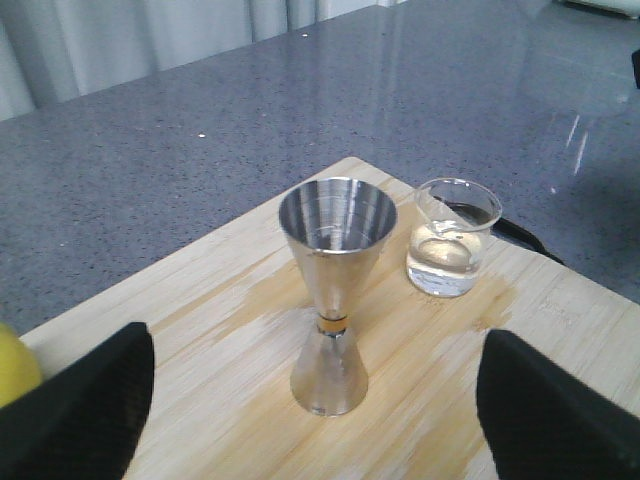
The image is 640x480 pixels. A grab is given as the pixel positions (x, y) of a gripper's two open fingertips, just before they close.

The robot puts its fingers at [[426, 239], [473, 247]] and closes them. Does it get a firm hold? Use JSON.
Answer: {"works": false, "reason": "too_narrow"}

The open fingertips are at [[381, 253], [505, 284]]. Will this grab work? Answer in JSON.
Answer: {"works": false, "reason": "slips"}

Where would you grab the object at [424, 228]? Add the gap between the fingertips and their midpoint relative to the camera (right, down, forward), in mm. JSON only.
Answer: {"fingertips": [[392, 224], [509, 251]], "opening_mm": 72, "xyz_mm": [80, 11, 310]}

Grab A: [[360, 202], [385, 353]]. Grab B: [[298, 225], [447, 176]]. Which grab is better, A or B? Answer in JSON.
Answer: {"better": "A", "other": "finger_hits_object"}

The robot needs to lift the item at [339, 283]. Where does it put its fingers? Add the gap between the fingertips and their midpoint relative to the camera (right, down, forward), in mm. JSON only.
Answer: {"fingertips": [[255, 261], [416, 268]], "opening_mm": 70, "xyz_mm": [6, 20, 215]}

